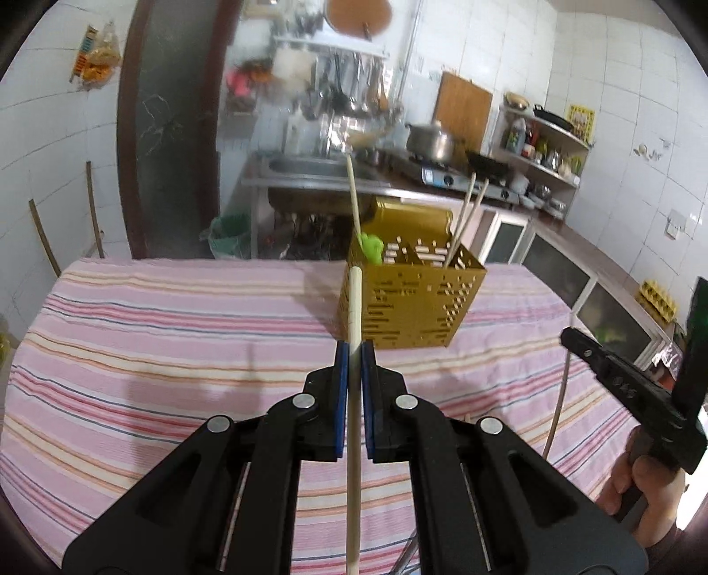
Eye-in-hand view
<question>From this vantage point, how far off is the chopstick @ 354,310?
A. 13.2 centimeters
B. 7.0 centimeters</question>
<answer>A</answer>
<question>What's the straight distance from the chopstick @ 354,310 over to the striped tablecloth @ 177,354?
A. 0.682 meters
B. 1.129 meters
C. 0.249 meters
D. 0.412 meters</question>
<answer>C</answer>
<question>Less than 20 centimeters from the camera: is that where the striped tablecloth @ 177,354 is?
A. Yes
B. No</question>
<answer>B</answer>
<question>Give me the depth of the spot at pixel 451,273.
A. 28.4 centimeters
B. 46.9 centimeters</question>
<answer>A</answer>
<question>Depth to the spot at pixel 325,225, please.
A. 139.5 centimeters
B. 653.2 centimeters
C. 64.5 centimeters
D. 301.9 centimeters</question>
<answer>A</answer>
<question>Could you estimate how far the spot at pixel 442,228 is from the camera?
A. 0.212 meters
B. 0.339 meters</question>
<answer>B</answer>
